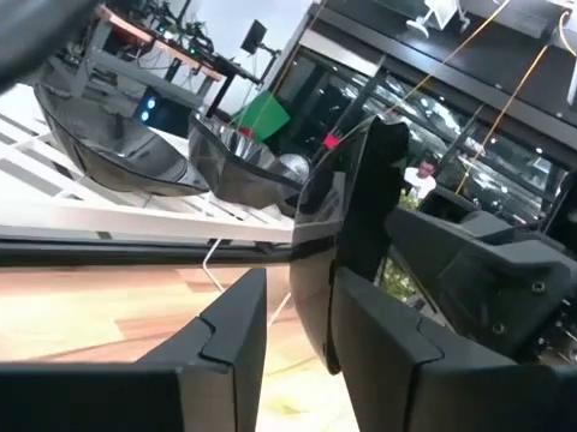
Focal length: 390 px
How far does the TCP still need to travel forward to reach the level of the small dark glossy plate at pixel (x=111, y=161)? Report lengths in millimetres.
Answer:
About 94 millimetres.
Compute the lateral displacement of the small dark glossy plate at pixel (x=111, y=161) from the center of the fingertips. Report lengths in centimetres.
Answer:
Roughly 8.6 centimetres left for the small dark glossy plate at pixel (x=111, y=161).
